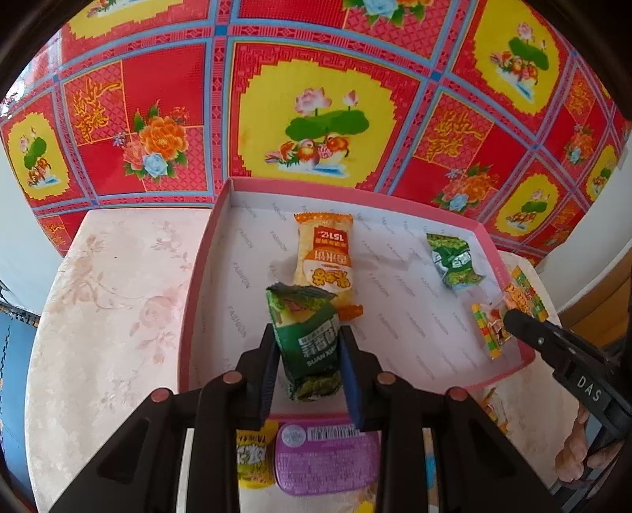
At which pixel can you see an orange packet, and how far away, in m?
(322,253), 0.174 m

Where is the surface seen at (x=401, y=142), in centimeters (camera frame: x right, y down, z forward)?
(8.0, -10.7, 17.5)

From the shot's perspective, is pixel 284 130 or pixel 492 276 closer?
pixel 284 130

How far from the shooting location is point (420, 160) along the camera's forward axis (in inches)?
7.47

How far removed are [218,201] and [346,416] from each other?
0.578ft

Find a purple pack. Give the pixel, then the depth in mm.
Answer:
[326, 458], 102 mm

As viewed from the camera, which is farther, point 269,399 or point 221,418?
point 269,399

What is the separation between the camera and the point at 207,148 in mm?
168

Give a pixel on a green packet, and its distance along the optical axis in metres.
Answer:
(310, 339), 0.100 metres

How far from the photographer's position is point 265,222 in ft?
0.70

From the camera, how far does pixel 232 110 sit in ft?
0.48

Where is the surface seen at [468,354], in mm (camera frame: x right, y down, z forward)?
(146, 78, 174)

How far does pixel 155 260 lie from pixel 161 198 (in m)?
0.07

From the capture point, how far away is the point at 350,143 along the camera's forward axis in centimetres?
17.8

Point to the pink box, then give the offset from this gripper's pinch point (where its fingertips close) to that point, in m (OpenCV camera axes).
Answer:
[205, 253], offset (-0.070, -0.045, 0.026)

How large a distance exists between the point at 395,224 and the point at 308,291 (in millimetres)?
179

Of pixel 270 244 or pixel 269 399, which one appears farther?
pixel 270 244

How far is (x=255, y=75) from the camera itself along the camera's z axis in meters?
0.13

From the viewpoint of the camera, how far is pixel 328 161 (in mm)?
192

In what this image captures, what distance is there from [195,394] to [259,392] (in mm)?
23

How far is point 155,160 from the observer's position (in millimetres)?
166
